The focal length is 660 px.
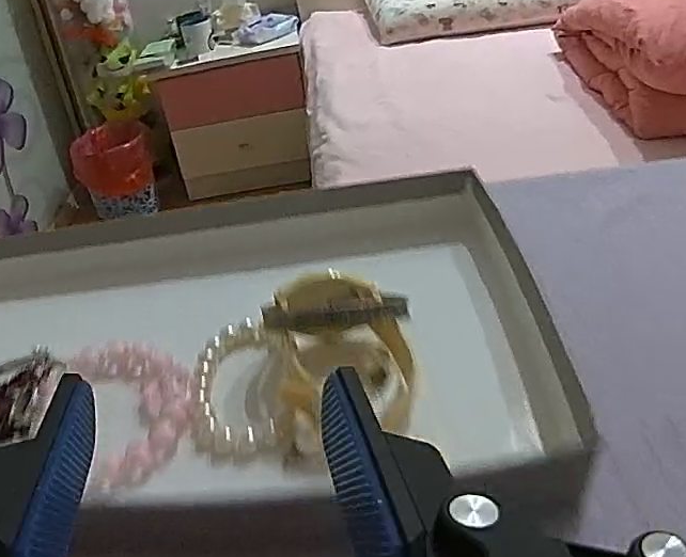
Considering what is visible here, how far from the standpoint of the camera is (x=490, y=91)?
1351mm

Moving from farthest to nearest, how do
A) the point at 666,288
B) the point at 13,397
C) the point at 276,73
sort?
the point at 276,73 → the point at 666,288 → the point at 13,397

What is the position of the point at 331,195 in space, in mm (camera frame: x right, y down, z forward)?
(-6, -47, 377)

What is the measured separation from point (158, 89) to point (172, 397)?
1.78 m

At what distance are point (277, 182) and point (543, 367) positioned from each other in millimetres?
1843

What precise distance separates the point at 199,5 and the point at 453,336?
6.703 feet

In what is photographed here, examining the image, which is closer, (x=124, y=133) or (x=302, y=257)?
(x=302, y=257)

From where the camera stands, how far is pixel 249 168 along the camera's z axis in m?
2.02

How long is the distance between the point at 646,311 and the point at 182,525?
22.9cm

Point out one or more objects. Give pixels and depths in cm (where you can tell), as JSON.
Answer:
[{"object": "pearl bracelet", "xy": [228, 409]}, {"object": "pink bead bracelet", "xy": [141, 383]}, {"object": "silver ring", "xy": [2, 409]}, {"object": "yellow band", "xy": [355, 339]}, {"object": "shallow grey-rimmed white tray", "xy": [531, 299], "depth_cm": 28.0}]

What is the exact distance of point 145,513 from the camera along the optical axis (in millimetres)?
208

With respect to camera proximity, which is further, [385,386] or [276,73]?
[276,73]

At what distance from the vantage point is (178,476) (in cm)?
25.4

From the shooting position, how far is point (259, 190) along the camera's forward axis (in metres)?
2.06

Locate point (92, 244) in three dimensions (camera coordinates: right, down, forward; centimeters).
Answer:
(-15.2, -2.0, 38.1)

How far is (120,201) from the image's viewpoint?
193.7cm

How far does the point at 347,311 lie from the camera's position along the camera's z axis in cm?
27.7

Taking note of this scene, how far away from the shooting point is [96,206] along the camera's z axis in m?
1.98
